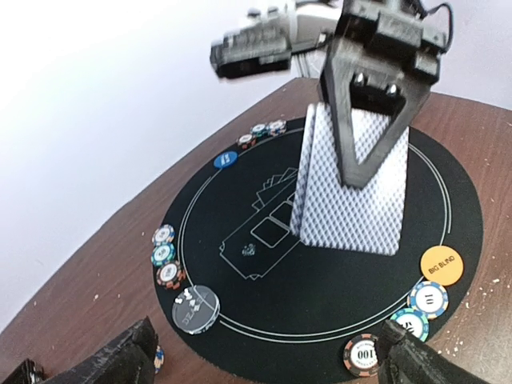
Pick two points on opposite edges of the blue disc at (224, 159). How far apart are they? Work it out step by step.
Actual size ~ 4.9 cm
Edge pixels: (213, 164), (237, 155)
Apparent size = sqrt((237 - 213)**2 + (164 - 155)**2) = 26 px
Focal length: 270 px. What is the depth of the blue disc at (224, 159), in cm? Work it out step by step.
Distance from the camera = focal length * actual size / apparent size = 270 * 4.9 / 26 = 50.9 cm
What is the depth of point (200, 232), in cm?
39.1
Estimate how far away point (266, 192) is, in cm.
41.0
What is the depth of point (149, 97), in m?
0.496
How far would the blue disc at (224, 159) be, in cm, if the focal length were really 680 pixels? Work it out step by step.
Distance from the camera = focal length * actual size / apparent size = 680 * 4.9 / 26 = 128.2 cm
